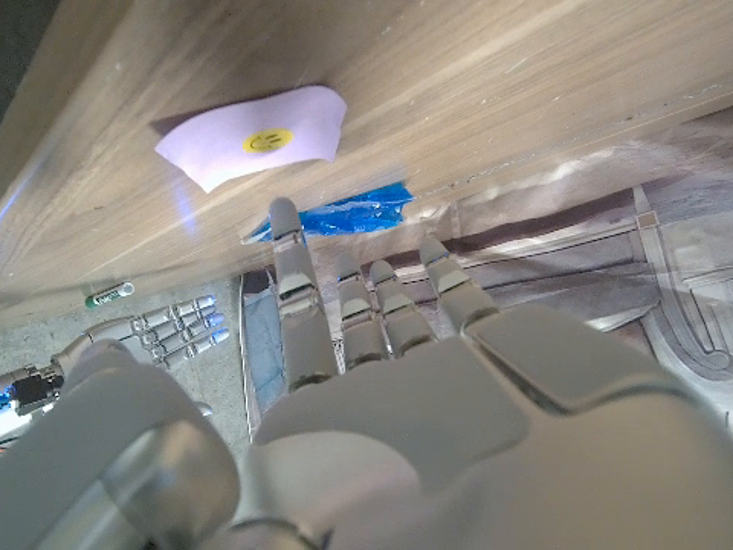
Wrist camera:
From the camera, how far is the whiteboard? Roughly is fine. I don't see the whiteboard anywhere in the frame.
